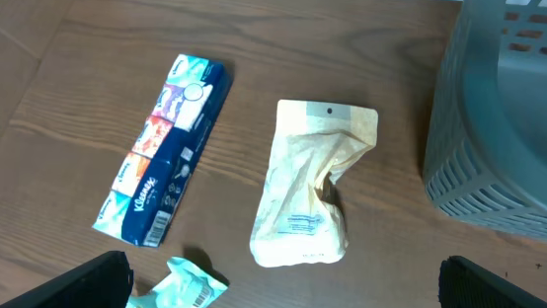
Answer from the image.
Q1. If the image is rotated 180 degrees, which side of the beige pouch near column 310, row 181 does the blue tissue pack near column 164, row 162 end up on: left or right?
A1. Right

Q2. If I tell you to grab whichever is farther right in the image, which do you take, the beige pouch near column 310, row 181 or the small teal packet near column 177, row 290?
A2. The beige pouch

Q3. Measuring x from the photo's centre, increasing to the right, is the blue tissue pack near column 164, row 162's horizontal error negative or positive?
A3. Negative

